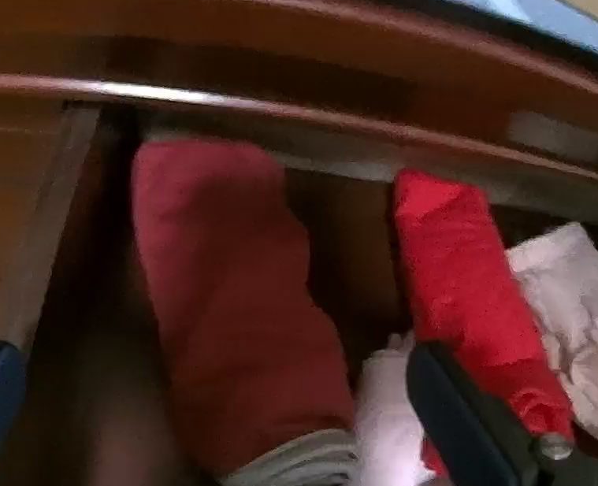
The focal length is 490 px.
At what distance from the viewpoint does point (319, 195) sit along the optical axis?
0.264 m

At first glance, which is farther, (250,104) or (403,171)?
(403,171)

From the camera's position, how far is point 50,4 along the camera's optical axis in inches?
3.85

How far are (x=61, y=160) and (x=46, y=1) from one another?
0.201 feet

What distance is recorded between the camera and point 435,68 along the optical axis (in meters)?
0.121

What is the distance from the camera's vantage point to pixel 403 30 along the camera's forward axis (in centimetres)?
10.9

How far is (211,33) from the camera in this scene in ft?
0.364

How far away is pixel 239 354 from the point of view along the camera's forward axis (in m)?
0.170

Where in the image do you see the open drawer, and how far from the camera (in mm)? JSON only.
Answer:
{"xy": [102, 303], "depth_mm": 200}

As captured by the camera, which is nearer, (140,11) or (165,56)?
(140,11)

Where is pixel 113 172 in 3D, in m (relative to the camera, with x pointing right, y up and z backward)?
(-0.078, 0.029, -0.191)

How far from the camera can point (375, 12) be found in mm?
107

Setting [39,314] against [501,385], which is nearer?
[39,314]

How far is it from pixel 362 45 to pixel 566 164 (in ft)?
0.378

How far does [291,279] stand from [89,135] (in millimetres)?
94

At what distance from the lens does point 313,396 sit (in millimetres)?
171

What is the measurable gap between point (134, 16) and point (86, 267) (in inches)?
4.05

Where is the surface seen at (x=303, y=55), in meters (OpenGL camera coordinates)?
(0.002, 0.048, -0.118)
